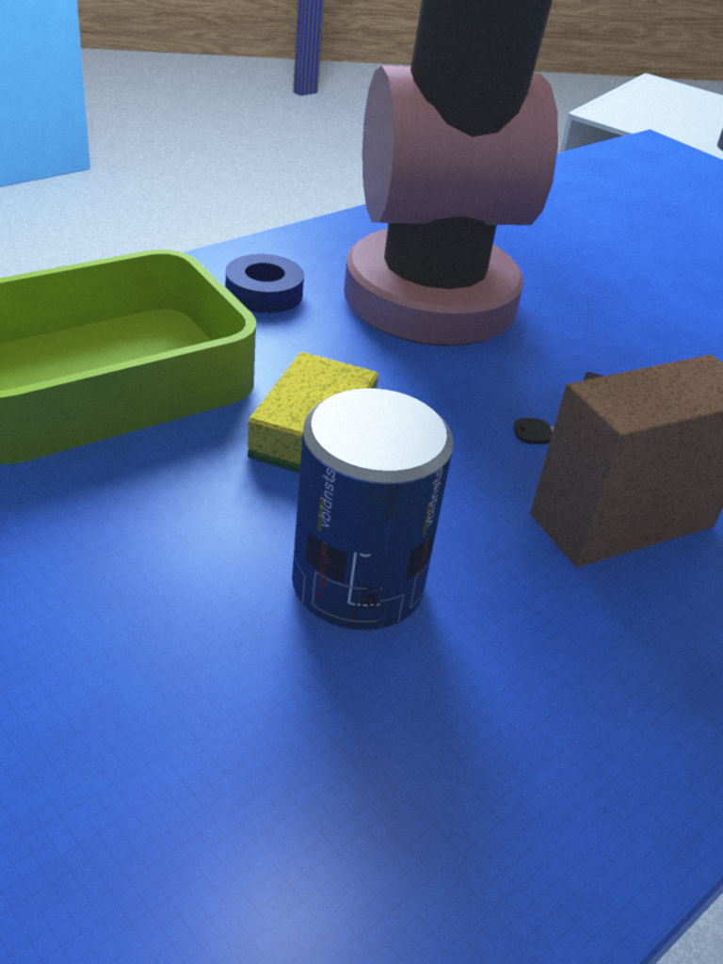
what depth is the point at (367, 40) at
381.8cm
Estimate the distance from the camera to the can seen at (368, 506).
45.7cm
Can you tell if the key seen at (533, 430) is closer to the camera than the box seen at (634, 460)?
no
Which one is closer to the lens, the point at (2, 56) or the point at (364, 377), in this image?
the point at (364, 377)
